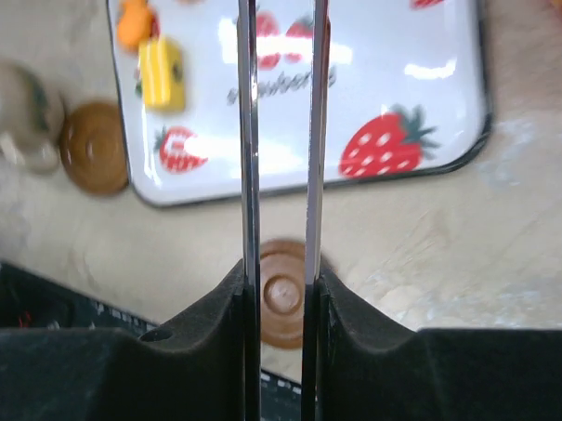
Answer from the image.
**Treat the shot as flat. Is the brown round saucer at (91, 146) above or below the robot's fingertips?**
above

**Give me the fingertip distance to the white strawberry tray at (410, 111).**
roughly 234 millimetres

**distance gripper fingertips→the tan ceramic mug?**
roughly 368 millimetres

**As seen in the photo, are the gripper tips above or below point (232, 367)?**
above

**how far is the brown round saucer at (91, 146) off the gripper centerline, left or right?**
223 millimetres to the left

